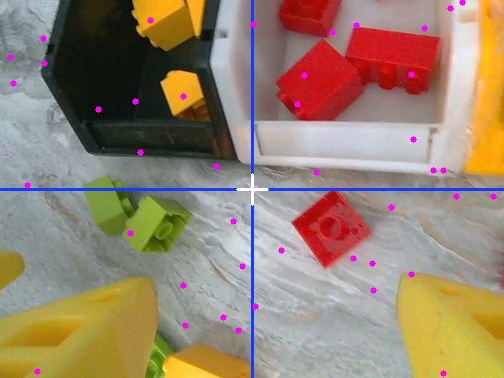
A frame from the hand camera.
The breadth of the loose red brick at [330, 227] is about 3 centimeters.
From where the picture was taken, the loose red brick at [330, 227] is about 21 centimeters away.
